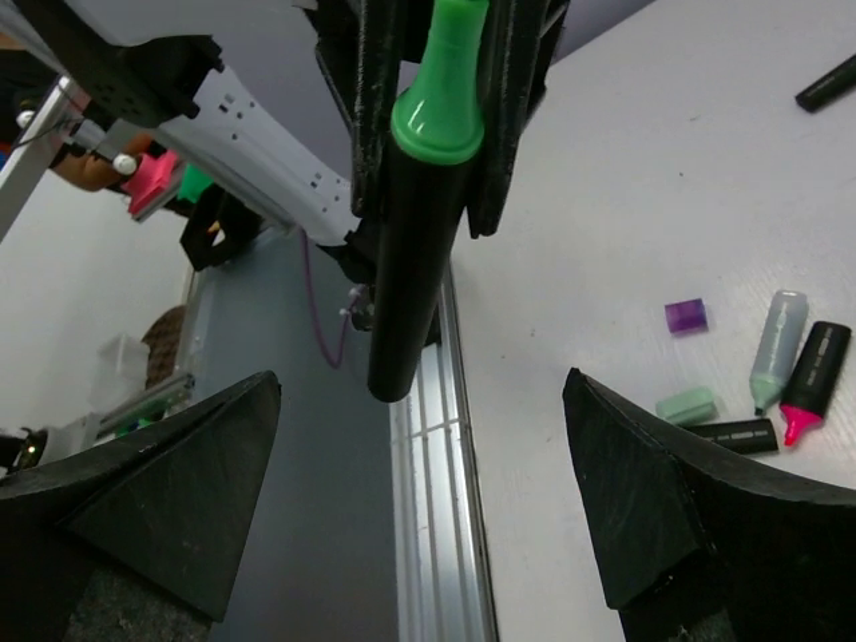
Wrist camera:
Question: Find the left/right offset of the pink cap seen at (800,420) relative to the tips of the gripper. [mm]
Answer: It comes to 261mm right.

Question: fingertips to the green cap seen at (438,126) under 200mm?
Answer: yes

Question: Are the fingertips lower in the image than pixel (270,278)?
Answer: Yes.

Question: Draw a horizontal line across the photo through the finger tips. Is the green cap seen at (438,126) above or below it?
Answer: The green cap seen at (438,126) appears above the finger tips in the photo.

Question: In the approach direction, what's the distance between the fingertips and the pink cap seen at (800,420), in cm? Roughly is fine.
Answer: 10cm from the fingertips.

